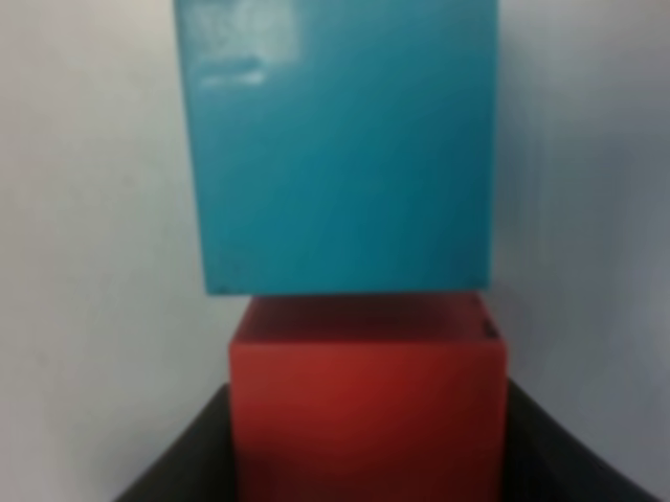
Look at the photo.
- What's the z-distance of the blue cube @ (340,146) from the camera? Use m. Tell me briefly.
- Looks like 0.079 m.
- For the red cube @ (366,409) and the point at (653,367), whose distance to the camera is larger? Answer in a sentence.
- The point at (653,367) is more distant.
- From this vantage point, how far off is the point at (230,458)? Use m. Tell me briefly.
- Approximately 0.102 m.
- Can you measure the blue cube @ (340,146) to the point at (230,458)? Use m. Tell me briefly.
- Approximately 0.055 m.
- Estimate the true distance between the red cube @ (366,409) and the point at (105,27). Use m. Tell me briefly.
- About 0.081 m.
- Next, the distance between the point at (653,367) and the point at (601,349). Use m. Tell me briefly.
- Around 0.012 m, point to point.
